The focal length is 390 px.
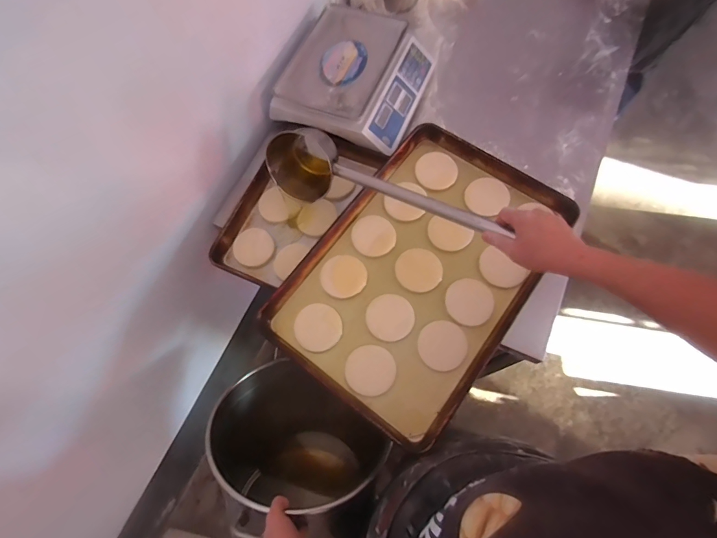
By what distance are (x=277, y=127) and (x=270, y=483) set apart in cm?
94.9

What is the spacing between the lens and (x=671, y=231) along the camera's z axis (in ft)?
5.65

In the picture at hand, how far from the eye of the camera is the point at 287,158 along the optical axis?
2.879 ft

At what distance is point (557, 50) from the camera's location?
1.08m

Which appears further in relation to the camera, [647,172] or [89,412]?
[647,172]

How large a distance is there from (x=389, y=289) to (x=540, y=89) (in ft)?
2.29

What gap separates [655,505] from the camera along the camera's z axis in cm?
27.6

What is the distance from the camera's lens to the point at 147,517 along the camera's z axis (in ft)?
4.39

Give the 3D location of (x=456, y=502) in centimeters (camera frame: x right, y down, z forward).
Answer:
(10.2, 24.3, 40.8)

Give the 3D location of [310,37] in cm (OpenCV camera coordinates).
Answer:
(-12.5, -60.7, 102.7)

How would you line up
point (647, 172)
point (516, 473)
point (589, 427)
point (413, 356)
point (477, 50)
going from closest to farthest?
1. point (516, 473)
2. point (413, 356)
3. point (477, 50)
4. point (589, 427)
5. point (647, 172)

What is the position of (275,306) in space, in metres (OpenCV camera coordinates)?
(-0.168, 0.075, 0.790)

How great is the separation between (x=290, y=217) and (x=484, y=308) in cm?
47.7

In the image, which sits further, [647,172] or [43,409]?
[647,172]

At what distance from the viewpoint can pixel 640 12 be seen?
44.75 inches

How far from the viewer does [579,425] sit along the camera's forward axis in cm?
148.4

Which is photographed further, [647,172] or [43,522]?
[647,172]

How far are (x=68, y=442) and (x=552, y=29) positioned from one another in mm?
1802

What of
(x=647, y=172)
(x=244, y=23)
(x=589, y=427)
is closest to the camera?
(x=244, y=23)

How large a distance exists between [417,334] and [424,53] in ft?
2.45

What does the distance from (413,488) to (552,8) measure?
53.47 inches

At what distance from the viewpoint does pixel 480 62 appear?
1.09 metres

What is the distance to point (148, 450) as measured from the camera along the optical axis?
4.153 feet
